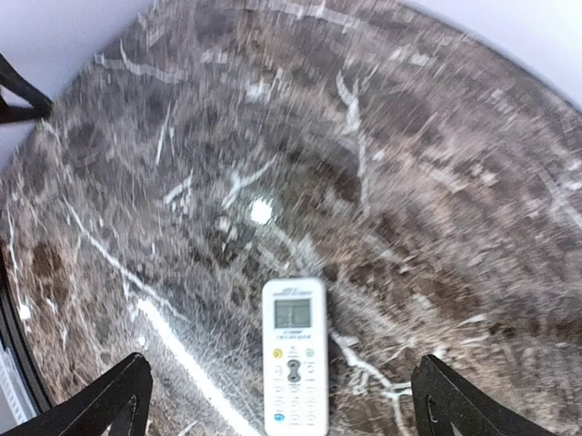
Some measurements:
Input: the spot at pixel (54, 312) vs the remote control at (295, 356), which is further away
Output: spot at pixel (54, 312)
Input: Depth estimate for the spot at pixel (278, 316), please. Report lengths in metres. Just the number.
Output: 0.234
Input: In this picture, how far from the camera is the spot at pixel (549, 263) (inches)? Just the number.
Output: 8.2
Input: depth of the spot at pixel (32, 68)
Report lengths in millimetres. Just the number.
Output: 417
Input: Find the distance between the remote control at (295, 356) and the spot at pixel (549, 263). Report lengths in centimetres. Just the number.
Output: 24.1
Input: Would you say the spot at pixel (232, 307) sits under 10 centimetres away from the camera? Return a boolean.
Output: False
